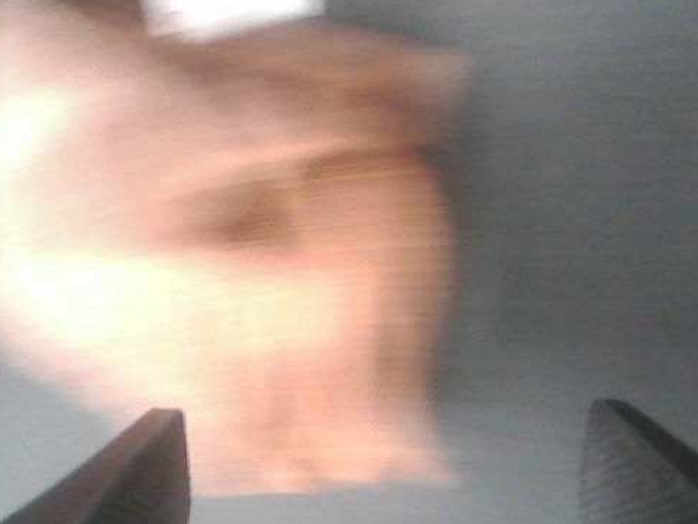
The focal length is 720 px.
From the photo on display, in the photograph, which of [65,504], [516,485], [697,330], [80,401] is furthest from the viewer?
[80,401]

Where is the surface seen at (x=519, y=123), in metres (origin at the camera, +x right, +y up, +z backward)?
(0.041, 0.033, -0.173)

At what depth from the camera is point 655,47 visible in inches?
6.02

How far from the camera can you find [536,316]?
179 mm

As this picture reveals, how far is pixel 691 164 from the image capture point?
0.15 meters

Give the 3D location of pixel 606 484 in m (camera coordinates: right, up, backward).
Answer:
(0.038, -0.033, -0.107)

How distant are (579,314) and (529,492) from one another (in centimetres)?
5.5

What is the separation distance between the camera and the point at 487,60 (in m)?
0.18

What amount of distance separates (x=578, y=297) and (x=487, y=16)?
0.07 m

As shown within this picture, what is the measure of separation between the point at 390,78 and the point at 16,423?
24.0cm

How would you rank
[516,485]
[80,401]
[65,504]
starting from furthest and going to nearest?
[80,401] → [516,485] → [65,504]

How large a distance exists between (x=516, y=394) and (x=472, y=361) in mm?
14

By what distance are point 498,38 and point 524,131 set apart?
2.3 centimetres

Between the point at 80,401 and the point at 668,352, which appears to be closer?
the point at 668,352

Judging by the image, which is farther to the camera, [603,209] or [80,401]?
[80,401]

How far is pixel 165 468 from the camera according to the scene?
0.353 feet

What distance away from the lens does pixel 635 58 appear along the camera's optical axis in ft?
0.51

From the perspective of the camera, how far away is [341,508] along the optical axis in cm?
24.2

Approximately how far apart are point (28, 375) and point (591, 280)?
0.808ft

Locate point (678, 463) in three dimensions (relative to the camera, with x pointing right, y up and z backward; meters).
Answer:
(0.043, -0.026, -0.092)

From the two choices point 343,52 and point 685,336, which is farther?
point 343,52

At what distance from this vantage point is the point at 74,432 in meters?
0.31

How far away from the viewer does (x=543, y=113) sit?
0.17 meters
